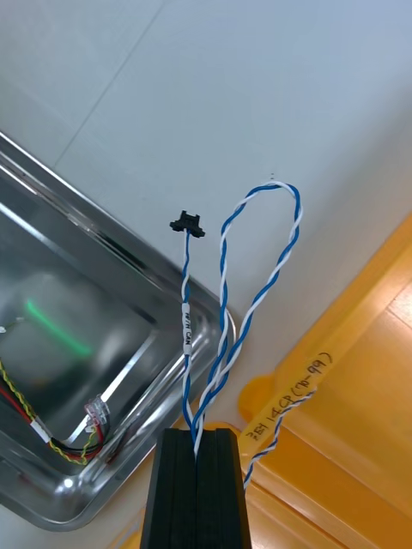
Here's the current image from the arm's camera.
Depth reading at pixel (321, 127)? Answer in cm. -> 25.1 cm
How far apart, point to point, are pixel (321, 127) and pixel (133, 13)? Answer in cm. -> 16.1 cm
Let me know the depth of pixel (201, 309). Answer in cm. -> 26.7 cm
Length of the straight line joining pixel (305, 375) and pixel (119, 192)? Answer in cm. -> 19.0 cm
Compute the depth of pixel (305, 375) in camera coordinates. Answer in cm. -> 21.5 cm
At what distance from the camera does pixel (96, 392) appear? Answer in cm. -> 29.6 cm
